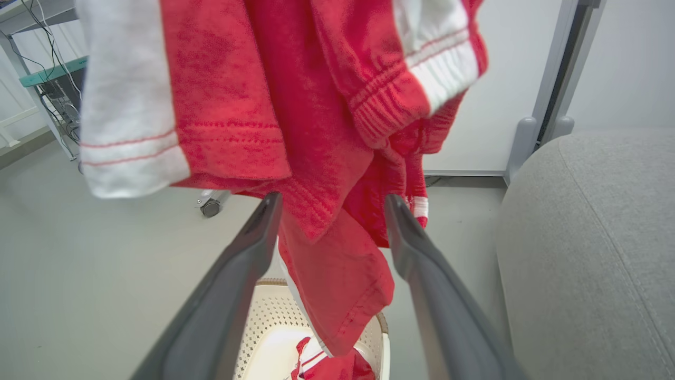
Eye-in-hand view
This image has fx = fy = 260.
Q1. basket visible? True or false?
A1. true

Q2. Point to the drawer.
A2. no drawer in view

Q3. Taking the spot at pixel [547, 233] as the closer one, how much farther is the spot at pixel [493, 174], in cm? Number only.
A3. 43.1

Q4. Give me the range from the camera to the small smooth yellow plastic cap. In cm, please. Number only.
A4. no small smooth yellow plastic cap in this image

